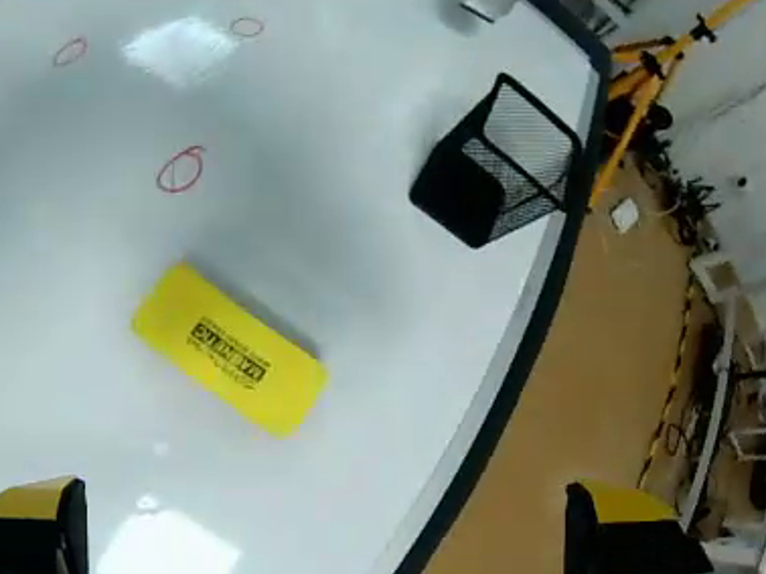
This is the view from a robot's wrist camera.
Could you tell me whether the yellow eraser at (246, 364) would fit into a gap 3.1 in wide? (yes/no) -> yes
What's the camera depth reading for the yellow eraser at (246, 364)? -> 8.9 in
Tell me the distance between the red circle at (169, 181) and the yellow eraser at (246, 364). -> 5.2 in
